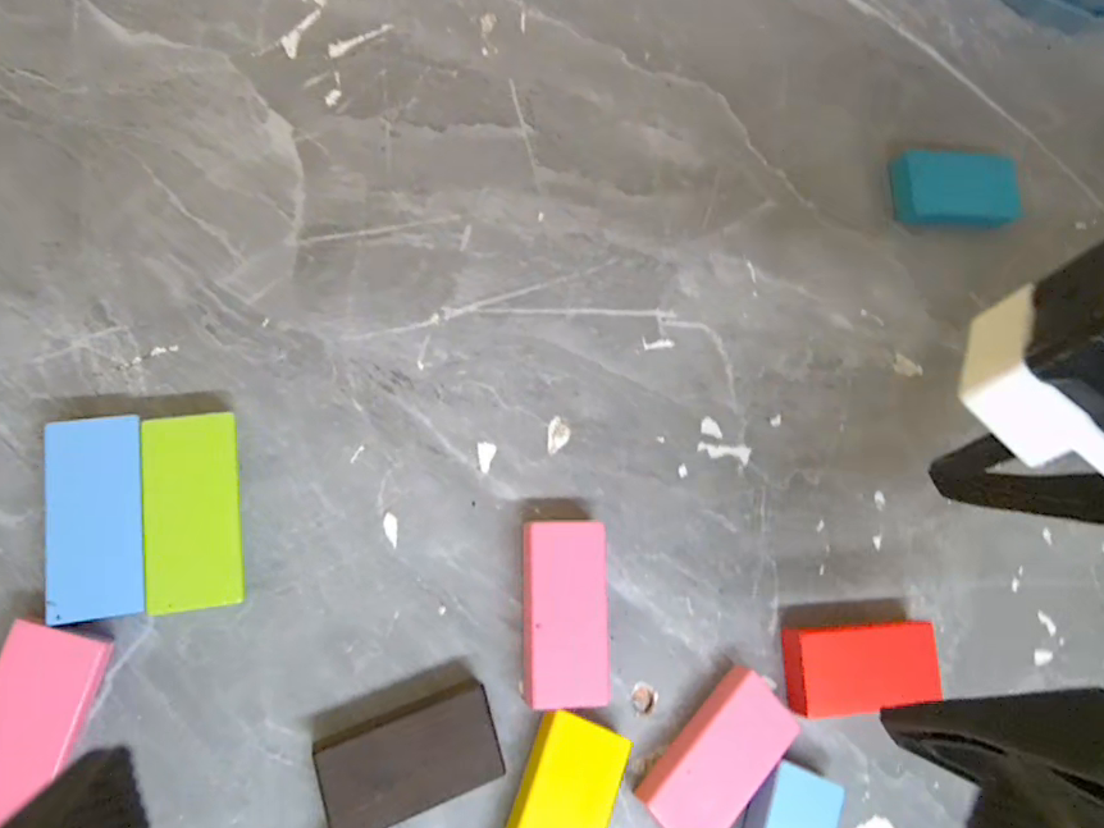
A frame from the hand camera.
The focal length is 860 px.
### As seen in the photo, which lies farther from the camera: the light blue block located at x=794, y=817 or the teal block located at x=948, y=188?
the teal block

### How long is the dark brown block located at x=401, y=764 in actual size? I need it in m.
about 0.058 m

